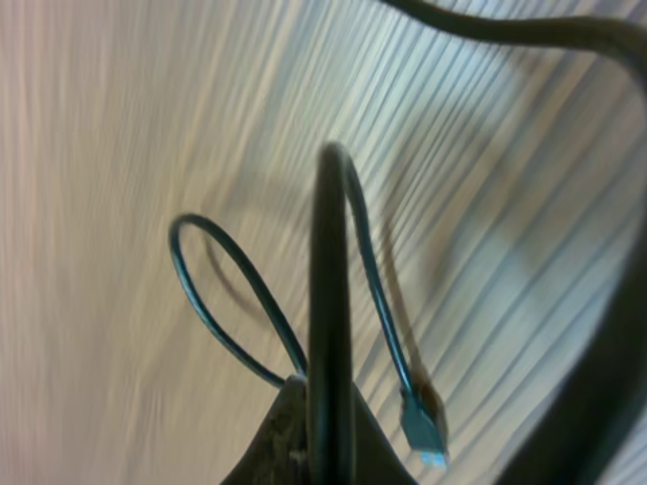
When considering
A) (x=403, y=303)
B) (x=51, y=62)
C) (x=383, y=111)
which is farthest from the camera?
(x=51, y=62)

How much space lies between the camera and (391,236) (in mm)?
171

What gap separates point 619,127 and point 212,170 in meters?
0.154

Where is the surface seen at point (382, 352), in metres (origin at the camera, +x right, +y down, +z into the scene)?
(0.026, 0.048, 0.191)

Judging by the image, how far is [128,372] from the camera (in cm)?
27.5

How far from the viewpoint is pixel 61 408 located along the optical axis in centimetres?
32.5

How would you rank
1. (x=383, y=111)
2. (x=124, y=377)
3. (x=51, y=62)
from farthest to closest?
(x=124, y=377) > (x=51, y=62) > (x=383, y=111)

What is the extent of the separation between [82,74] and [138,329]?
139 millimetres

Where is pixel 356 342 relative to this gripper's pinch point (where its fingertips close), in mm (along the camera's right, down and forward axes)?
(13, 10, 100)

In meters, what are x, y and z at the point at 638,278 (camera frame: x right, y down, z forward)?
(0.103, 0.012, 0.140)

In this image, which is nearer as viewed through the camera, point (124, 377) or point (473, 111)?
point (473, 111)

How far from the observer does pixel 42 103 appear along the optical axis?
224 millimetres

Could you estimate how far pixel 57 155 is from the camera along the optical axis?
0.233 m

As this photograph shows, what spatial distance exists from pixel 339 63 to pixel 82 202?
0.163 meters

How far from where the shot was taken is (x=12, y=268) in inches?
11.33

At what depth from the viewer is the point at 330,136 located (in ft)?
0.548

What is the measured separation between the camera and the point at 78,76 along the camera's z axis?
209 mm

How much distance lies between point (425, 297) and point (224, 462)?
0.177 metres

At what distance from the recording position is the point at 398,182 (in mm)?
162

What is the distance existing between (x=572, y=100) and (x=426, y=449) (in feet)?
0.511

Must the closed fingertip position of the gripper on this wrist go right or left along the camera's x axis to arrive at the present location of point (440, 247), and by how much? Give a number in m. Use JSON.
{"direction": "right", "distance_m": 0.042}

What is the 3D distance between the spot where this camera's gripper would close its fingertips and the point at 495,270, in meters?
0.092

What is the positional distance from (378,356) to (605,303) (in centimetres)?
9.1

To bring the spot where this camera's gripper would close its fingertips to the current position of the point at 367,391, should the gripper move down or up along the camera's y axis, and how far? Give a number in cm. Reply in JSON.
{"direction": "down", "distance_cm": 3.4}

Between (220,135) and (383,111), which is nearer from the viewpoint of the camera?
(383,111)

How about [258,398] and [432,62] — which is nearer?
[432,62]

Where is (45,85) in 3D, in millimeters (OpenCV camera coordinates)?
(-139, -79, 219)
